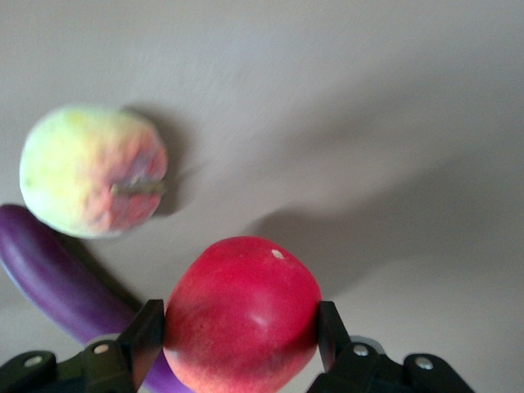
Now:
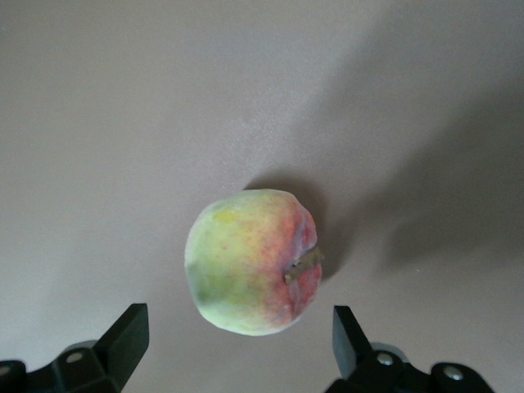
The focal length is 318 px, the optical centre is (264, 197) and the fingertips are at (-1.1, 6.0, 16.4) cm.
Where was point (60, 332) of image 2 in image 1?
out of view
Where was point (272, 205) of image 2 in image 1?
[124, 125]
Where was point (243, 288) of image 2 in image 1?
[69, 185]
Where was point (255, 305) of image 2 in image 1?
[75, 204]
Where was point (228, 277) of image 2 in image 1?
[57, 170]
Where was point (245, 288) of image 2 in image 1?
[71, 186]
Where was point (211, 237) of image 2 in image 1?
[54, 131]
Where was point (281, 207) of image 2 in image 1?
[132, 129]
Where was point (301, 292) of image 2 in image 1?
[128, 210]
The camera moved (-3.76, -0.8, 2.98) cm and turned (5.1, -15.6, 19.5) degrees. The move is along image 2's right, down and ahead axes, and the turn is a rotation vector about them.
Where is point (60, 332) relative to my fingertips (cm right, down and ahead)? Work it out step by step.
Match in image 1: out of view, so can't triangulate
Estimated depth ≈ 31.4 cm
Right of the camera ≈ -20.3 cm
Down from the camera ≈ 13.4 cm
From the fingertips = (right, down, depth) - fingertips = (-20.3, 13.4, 31.4) - (-1.1, 6.0, 16.4) = (-19.2, 7.4, 15.0) cm
If I closed now, would that point be between the fingertips? no
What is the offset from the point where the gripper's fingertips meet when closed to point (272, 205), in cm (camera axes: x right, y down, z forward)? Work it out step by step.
Match in image 1: (124, 125)
Lens distortion: small
With the camera's turn undone = (124, 125) rotated by (-5.1, 15.6, -19.5) degrees = (208, 191)
Shift in x = 208 - 272 = -64 px
Pixels from centre = 208 - 264 = -56 px
Depth = (focal length * move right - pixels from centre * move ahead) / shift = (318 * (-3.76) - (-56) * 2.98) / (-64) = (-1195.68 - (-166.88)) / (-64) = -1028.8 / (-64) = 16.1 cm
Right of the camera = (x - centre x) * depth / focal length = (272 - 264) * 16.1 / 318 = 0.4 cm
Down from the camera = (y - centre y) * depth / focal length = (205 - 197) * 16.1 / 318 = 0.4 cm
From the fingertips = (right, down, depth) - fingertips = (0.4, 0.4, 16.1) - (-1.1, 6.0, 16.4) = (1.5, -5.6, -0.3) cm
If I closed now, would that point be between the fingertips? no
